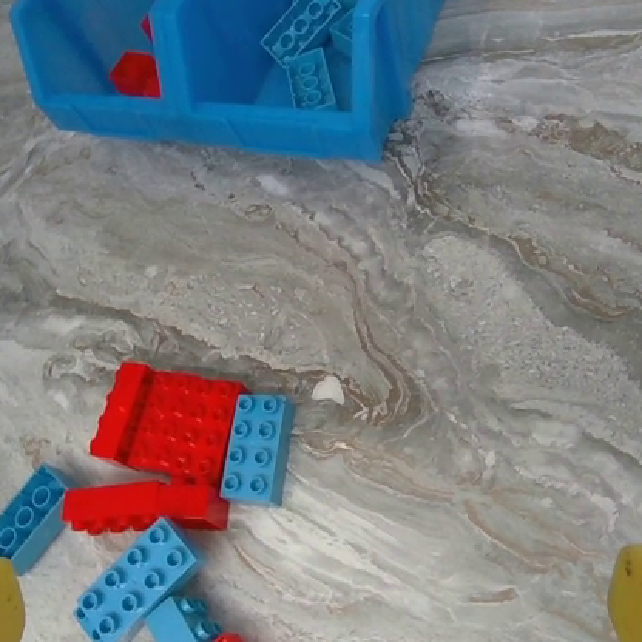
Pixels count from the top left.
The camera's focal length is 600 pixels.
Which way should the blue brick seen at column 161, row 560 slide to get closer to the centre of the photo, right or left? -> right
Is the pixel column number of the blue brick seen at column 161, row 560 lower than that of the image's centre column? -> yes
